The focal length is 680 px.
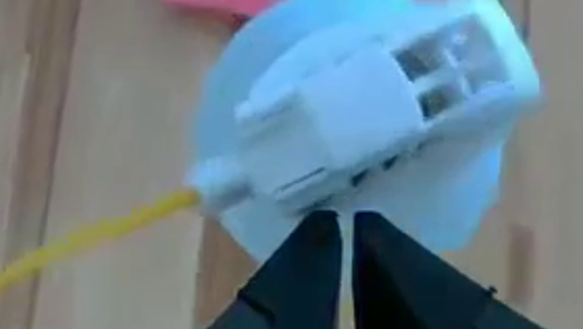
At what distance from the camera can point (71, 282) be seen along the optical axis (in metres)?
0.292

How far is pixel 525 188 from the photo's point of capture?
0.289 metres

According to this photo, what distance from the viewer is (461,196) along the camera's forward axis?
0.418 ft

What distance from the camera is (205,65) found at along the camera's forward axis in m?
0.294

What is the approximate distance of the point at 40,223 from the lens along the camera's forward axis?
0.293 metres

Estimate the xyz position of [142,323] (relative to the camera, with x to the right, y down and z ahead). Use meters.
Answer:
(-0.063, 0.067, 0.290)

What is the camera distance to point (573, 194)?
11.34 inches

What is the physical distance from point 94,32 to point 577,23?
21.3cm

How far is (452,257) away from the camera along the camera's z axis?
28.9 centimetres

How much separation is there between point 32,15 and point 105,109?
0.180 ft

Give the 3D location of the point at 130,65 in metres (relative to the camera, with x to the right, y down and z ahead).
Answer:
(-0.071, -0.044, 0.296)

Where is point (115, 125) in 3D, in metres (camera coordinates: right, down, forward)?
(-0.077, -0.017, 0.294)

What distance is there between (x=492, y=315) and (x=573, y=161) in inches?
9.45

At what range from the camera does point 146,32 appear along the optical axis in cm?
29.6

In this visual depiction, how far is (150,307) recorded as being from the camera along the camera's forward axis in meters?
0.290

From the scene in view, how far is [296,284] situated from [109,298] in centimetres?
23.1
